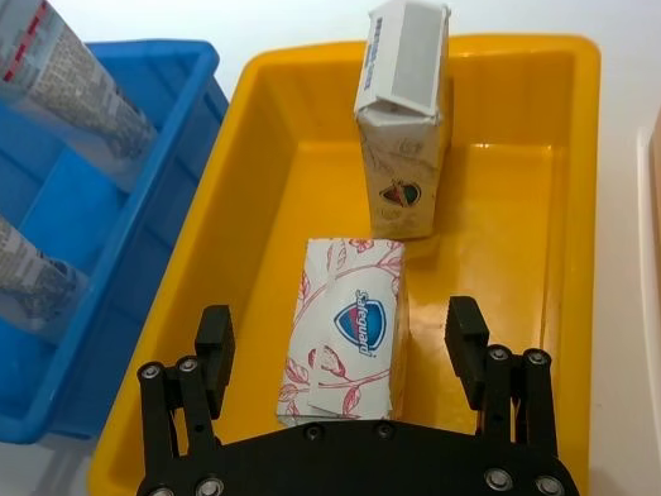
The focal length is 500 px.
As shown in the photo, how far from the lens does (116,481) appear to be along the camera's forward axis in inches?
7.51

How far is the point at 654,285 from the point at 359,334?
0.174 meters

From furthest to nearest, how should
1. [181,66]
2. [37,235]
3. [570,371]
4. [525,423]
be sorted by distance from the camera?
[37,235] → [181,66] → [570,371] → [525,423]

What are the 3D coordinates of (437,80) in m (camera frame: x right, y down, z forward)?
(0.041, -0.064, 0.194)

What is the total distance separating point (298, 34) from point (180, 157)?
0.168 meters

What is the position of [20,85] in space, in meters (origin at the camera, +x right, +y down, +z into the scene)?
(-0.159, -0.084, 0.253)

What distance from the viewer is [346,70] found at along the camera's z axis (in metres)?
0.267

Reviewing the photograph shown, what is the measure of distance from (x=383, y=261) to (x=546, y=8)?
11.11 inches

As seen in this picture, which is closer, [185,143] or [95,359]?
[95,359]

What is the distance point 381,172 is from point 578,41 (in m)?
0.109

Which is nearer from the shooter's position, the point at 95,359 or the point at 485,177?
the point at 95,359

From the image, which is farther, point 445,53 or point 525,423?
point 445,53

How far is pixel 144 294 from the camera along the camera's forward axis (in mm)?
275

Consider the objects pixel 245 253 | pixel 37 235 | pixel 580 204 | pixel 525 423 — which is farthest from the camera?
pixel 37 235

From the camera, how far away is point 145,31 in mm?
454

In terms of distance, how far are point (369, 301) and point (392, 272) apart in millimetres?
13

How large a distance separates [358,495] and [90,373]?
0.187 metres

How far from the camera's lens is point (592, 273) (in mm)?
183

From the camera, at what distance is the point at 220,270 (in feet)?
0.849

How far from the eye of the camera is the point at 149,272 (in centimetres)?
27.6

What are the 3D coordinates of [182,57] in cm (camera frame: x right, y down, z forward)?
(-9.1, -11.7, 30.6)

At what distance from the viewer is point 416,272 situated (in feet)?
0.880

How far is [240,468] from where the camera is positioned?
0.369 feet
